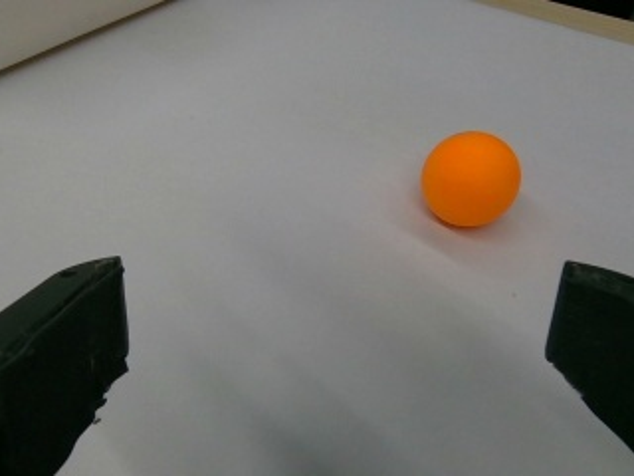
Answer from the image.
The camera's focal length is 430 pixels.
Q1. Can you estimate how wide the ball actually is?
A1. I'd estimate 39 millimetres.

